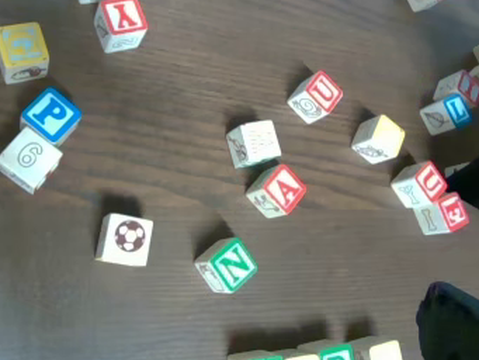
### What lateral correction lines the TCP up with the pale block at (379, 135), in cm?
16.6 centimeters right, more or less.

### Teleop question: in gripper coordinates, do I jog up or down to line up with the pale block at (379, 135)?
Go down.

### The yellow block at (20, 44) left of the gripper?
Yes

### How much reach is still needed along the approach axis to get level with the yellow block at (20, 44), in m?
0.240 meters ahead.

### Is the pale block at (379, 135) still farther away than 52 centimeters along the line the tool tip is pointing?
No

